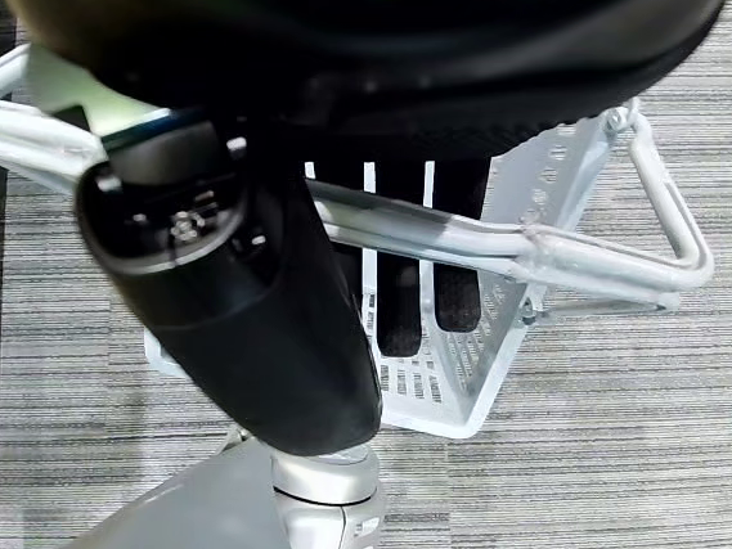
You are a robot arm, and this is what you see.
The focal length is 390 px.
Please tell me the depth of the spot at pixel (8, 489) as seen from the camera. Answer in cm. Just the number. 57.8
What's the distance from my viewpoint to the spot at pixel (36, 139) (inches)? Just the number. 4.8
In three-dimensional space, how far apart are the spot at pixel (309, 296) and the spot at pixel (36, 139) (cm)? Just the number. 11.8
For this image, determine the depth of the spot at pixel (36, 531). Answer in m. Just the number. 0.571
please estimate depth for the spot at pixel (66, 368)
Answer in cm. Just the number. 60.0
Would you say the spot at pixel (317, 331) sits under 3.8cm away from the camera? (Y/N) N.
